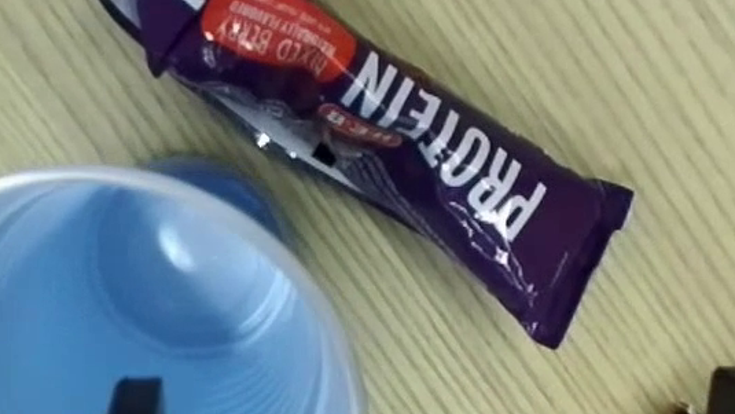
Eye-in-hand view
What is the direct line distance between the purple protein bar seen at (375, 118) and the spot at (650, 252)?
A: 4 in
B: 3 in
A: 4 in
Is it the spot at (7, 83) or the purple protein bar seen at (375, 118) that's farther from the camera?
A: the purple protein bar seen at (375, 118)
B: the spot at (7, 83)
B: the spot at (7, 83)
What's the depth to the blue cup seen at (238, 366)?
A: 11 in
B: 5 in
A: 11 in
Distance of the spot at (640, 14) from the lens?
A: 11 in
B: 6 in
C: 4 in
A: 11 in
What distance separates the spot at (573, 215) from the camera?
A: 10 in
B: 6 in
A: 10 in
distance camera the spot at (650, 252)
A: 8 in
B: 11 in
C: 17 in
B: 11 in
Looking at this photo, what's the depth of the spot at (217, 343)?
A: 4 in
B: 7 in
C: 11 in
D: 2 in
C: 11 in
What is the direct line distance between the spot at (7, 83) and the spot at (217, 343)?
4 in
